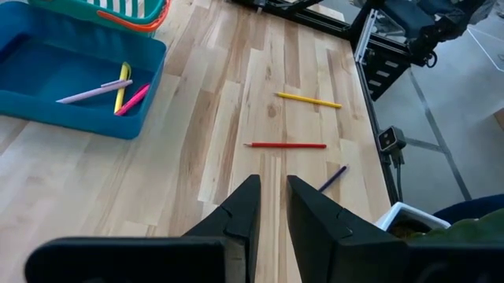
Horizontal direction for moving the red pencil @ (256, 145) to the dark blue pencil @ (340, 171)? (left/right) right
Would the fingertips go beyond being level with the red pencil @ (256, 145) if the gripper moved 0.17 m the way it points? no
